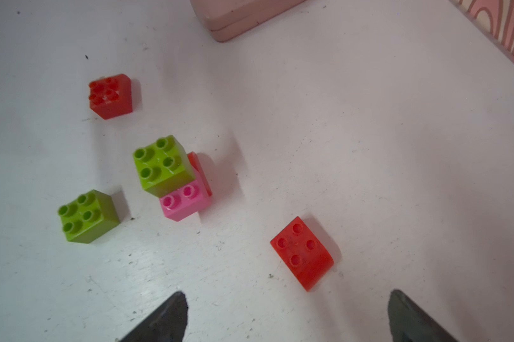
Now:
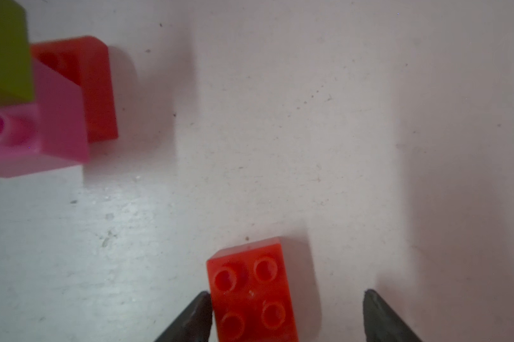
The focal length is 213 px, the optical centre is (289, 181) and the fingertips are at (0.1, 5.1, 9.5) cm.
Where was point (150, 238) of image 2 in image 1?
[241, 238]
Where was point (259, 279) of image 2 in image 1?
[296, 233]
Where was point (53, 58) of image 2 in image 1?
[191, 160]
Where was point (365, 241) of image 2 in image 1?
[353, 203]
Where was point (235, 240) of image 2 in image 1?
[284, 225]
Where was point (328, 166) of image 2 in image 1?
[321, 173]
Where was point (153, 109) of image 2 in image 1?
[225, 175]
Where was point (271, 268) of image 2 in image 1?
[300, 226]
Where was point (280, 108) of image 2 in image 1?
[287, 153]
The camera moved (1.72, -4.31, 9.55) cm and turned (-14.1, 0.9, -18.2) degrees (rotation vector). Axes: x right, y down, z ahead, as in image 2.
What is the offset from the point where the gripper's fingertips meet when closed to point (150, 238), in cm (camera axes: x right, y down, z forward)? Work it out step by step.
Same point in image 1: (241, 238)
Lens distortion: small
Without the rotation = (241, 238) rotated by (14.1, -0.9, 18.2) degrees = (232, 167)
Parallax in x = 232 − 150 = 82 px
Pixels from centre = 232 − 289 = -57 px
Depth = (focal length × move right − pixels from centre × move ahead) ÷ parallax = (213 × 1.72 − (-57) × 9.55) ÷ 82 = (366.36 − (-544.35)) ÷ 82 = 910.71 ÷ 82 = 11.1 cm
Right of the camera ≈ -7.3 cm
Down from the camera ≈ 2.8 cm
Offset = (right, down, depth) − fingertips = (-7.3, 2.8, 11.1) − (0.1, 5.1, 9.5) = (-7.4, -2.3, 1.6) cm
Between the fingers? no
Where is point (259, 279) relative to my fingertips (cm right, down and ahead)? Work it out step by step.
Same point in image 1: (296, 233)
Lens distortion: small
Without the rotation = (296, 233) rotated by (14.1, -0.9, 18.2) degrees = (285, 180)
Parallax in y = 180 − 279 = -99 px
Pixels from centre = 180 − 181 = -1 px
Depth = (focal length × move down − pixels from centre × move ahead) ÷ parallax = (213 × (-4.31) − (-1) × 9.55) ÷ (-99) = (-918.03 − (-9.55)) ÷ (-99) = -908.48 ÷ (-99) = 9.2 cm
Right of the camera ≈ -1.3 cm
Down from the camera ≈ 4.0 cm
Offset = (right, down, depth) − fingertips = (-1.3, 4.0, 9.2) − (0.1, 5.1, 9.5) = (-1.4, -1.1, -0.3) cm
Between the fingers? maybe
